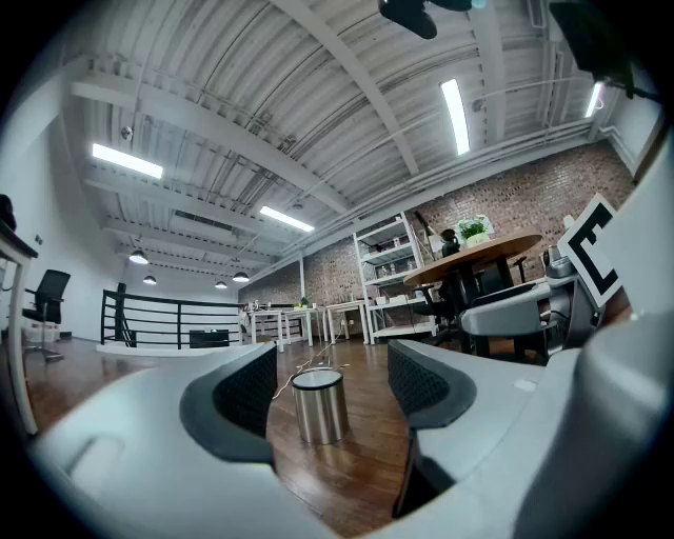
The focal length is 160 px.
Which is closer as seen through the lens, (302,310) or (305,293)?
(302,310)

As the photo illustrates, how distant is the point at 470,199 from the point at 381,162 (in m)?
1.751

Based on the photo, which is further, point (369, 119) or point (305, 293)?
point (305, 293)

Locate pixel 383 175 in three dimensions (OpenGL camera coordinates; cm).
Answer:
(93.4, 179.3, -282.2)

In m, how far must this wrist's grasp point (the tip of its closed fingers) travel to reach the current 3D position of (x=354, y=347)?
2.580

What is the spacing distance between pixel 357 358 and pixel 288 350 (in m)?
1.558

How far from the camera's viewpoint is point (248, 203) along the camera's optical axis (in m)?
3.048

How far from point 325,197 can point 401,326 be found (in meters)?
2.701

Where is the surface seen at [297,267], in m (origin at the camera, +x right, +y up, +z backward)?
(-1.226, -0.064, -4.904)

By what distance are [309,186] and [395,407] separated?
9.648 ft

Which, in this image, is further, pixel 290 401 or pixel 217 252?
pixel 217 252

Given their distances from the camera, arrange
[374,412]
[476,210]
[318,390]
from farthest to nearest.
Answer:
[476,210] > [374,412] > [318,390]

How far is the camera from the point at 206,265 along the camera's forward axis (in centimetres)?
518.0

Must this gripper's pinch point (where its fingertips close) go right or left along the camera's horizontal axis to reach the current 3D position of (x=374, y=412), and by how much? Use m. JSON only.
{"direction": "right", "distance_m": 0.196}

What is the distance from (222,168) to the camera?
2.095 metres

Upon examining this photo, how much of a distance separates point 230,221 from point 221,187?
2.629 feet

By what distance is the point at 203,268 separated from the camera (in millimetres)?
5135

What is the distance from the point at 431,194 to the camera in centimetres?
271.5

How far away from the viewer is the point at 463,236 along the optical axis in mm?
687

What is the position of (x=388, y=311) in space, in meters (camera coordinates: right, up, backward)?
(0.999, -0.879, -2.933)

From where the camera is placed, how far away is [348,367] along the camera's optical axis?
1462mm

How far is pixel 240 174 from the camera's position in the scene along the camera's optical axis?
2307 mm

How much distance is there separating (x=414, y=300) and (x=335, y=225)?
8.116ft

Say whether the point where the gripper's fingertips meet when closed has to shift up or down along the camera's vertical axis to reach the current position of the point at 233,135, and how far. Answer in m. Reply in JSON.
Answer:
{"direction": "up", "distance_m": 1.691}

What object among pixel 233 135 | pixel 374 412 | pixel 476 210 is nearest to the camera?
pixel 374 412

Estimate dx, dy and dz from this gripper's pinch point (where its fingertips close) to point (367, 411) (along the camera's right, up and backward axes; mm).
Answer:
(160, -747, -575)

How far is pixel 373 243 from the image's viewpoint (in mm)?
3232
